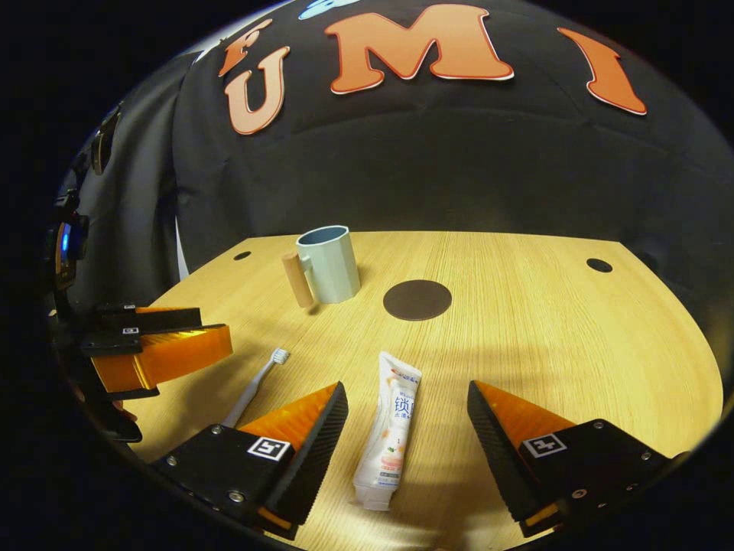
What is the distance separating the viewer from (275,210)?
66.3 cm

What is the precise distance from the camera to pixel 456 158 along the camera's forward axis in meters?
0.384

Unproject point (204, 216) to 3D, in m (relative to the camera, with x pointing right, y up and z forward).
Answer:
(-0.618, 0.250, 0.743)

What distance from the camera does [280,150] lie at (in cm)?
52.8

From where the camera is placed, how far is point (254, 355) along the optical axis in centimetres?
26.3

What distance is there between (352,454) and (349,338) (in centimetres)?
14.3

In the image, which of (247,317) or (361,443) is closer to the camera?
(361,443)

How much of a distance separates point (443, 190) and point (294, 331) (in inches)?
15.22

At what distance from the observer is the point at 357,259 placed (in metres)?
0.436

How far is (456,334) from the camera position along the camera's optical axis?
0.227m

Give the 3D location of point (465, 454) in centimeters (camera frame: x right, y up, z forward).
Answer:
(6.2, -14.3, 11.6)

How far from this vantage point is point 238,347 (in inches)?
11.08

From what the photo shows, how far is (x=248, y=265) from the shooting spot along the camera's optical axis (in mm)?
543

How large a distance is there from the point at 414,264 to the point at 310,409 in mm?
308

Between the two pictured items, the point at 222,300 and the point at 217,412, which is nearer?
the point at 217,412

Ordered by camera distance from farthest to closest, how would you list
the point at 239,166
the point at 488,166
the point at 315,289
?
1. the point at 239,166
2. the point at 488,166
3. the point at 315,289

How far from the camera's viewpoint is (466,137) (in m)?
0.350

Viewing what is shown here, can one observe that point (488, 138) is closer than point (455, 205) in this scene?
Yes

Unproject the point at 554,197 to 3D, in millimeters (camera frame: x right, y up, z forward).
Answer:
(341, 171, 335)

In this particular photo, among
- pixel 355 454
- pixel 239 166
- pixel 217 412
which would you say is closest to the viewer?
pixel 355 454

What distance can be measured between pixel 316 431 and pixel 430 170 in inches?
18.82

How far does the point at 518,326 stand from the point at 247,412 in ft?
0.970

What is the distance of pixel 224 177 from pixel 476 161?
76.7cm
